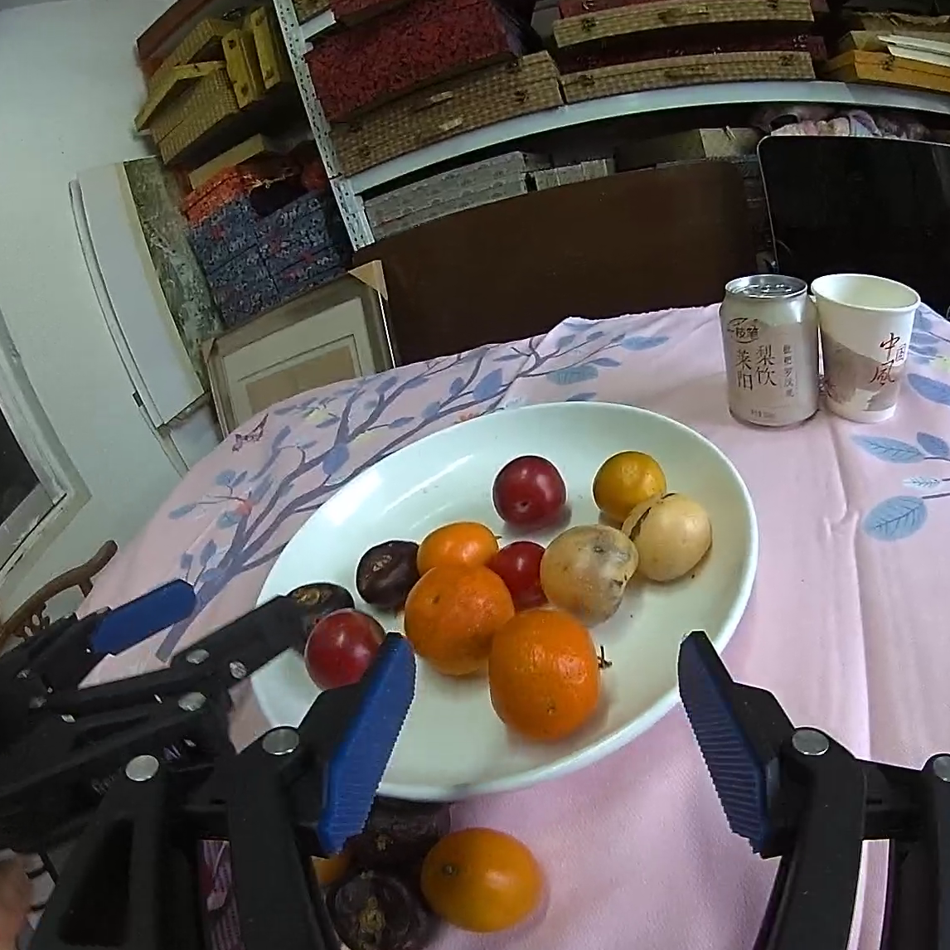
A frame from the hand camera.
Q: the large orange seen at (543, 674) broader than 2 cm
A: Yes
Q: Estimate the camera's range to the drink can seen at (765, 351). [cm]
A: 28.1
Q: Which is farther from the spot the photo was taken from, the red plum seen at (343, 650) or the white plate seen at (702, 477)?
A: white plate
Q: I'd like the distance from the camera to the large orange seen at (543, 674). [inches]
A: 6.2
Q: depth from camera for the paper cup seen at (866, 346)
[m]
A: 0.251
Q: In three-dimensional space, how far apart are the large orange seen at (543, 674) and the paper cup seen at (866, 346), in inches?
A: 10.3
